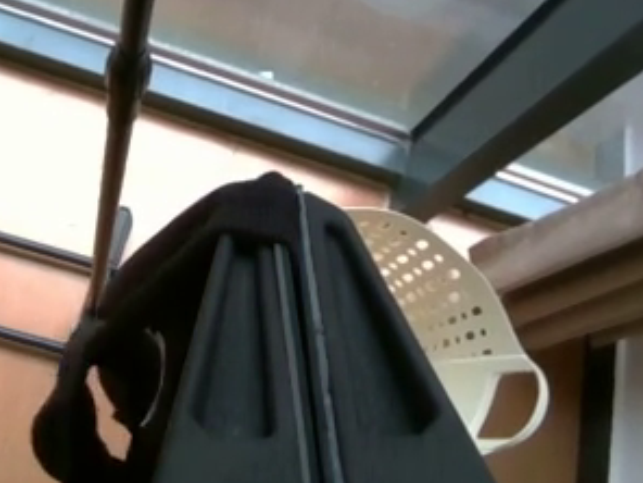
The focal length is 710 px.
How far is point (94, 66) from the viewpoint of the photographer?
1310 millimetres

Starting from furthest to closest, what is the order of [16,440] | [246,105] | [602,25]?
[246,105] > [16,440] > [602,25]

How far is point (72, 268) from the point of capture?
1229 millimetres

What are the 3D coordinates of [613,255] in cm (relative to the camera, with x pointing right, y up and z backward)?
(42.4, -2.1, -108.3)

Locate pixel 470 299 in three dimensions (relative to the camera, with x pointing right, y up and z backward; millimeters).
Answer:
(233, -92, -1150)

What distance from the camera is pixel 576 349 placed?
151.1cm

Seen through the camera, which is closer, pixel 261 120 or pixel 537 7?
pixel 537 7

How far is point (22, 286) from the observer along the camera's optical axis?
3.911 feet

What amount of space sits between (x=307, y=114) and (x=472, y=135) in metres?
0.373

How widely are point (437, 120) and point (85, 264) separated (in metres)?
0.705

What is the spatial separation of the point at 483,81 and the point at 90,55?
730 mm

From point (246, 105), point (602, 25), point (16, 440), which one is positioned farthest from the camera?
point (246, 105)

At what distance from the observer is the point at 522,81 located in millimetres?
1058

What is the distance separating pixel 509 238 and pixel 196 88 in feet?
2.127

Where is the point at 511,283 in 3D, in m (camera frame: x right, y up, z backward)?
(0.324, -0.074, -1.256)

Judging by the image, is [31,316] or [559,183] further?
[559,183]

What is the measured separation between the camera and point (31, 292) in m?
1.193

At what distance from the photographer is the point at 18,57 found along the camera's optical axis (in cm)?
130.1

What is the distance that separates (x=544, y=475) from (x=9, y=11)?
138.0 centimetres

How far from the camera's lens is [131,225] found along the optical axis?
50.33 inches

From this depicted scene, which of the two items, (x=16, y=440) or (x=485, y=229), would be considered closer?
(x=16, y=440)

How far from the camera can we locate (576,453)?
1.446 meters

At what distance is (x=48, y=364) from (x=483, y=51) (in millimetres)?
908
